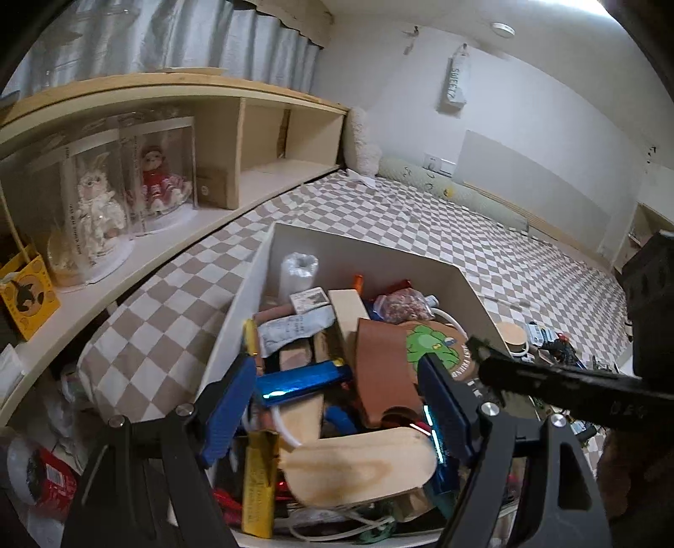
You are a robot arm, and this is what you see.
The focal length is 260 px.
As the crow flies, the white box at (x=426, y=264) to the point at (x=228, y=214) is 40 centimetres.
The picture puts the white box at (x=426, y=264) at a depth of 34 centimetres.
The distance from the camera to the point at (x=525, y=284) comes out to 62 centimetres.
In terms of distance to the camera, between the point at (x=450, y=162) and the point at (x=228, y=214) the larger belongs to the point at (x=450, y=162).
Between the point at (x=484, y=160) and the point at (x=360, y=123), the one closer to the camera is the point at (x=360, y=123).
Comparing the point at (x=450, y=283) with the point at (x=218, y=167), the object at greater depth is the point at (x=218, y=167).
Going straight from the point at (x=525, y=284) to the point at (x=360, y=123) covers 89 centimetres.
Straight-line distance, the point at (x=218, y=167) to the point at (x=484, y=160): 130 centimetres.
